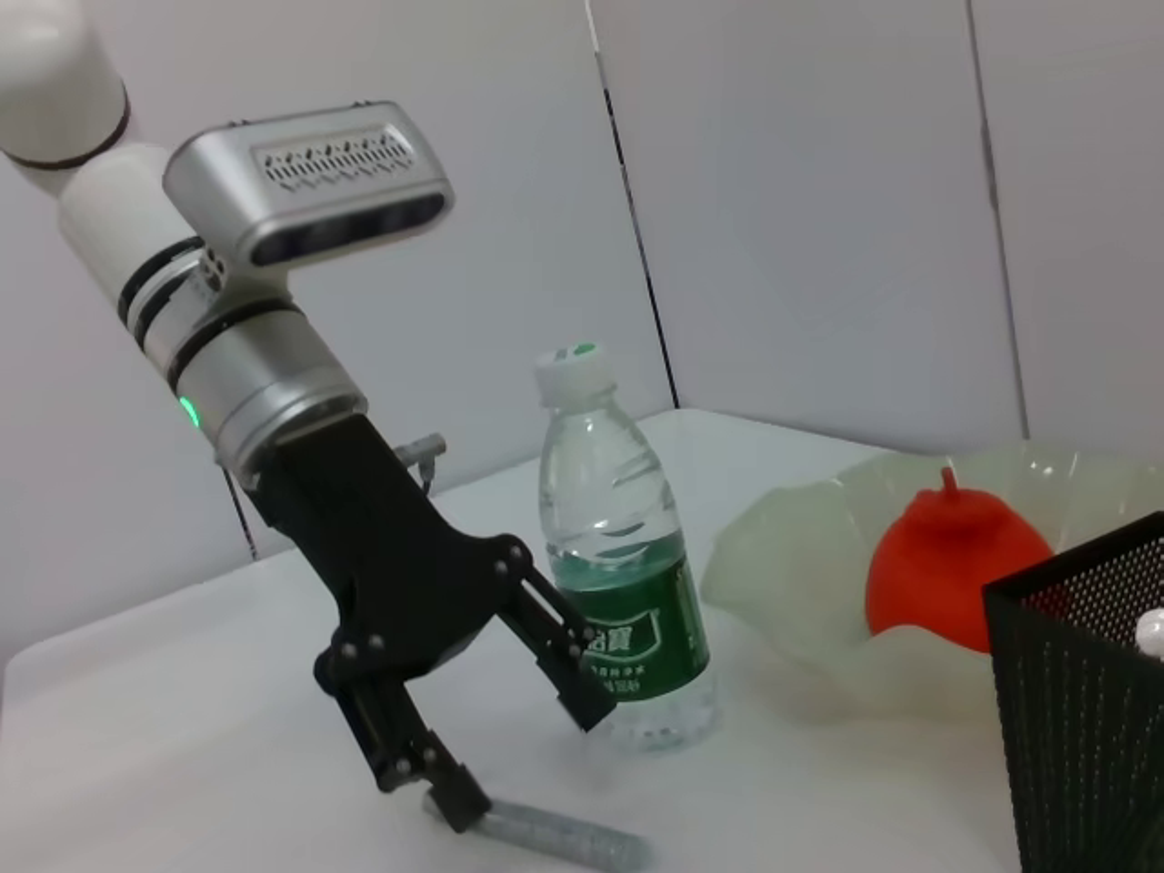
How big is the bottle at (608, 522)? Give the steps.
Actual span ≈ 17.8 cm
Endpoints: (566, 350), (665, 747)
Apparent span = √((665 - 566)² + (747 - 350)²) = 409 px
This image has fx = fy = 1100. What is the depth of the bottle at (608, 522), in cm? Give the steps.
Depth = focal length × actual span / apparent span = 1100 × 17.8 / 409 = 47.9 cm
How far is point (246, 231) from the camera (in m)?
0.332
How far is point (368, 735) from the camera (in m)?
0.381
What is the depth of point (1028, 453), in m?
0.578
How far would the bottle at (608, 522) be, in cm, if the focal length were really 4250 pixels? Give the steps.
Depth = focal length × actual span / apparent span = 4250 × 17.8 / 409 = 185.0 cm
